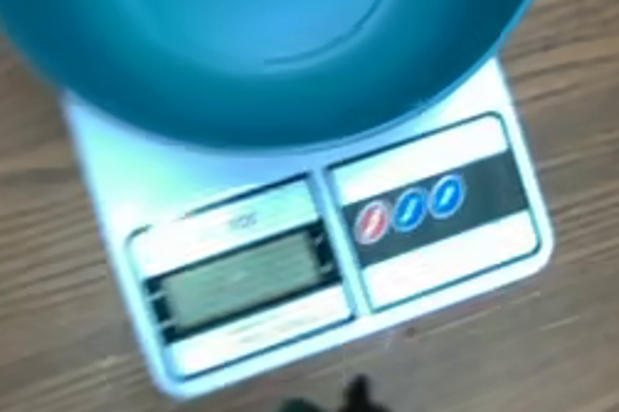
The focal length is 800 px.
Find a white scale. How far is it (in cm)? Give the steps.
Pixel: (284, 252)
Edges: (108, 255), (522, 131)
Apparent size = √((522 − 108)² + (255 − 131)²) = 432 px
Real size ≈ 15.5 cm
Distance from the camera = focal length × real size ÷ apparent size = 800 × 15.5 ÷ 432 = 28.7 cm
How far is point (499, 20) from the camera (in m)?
0.222
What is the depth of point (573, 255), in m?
0.313
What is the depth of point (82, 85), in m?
0.210
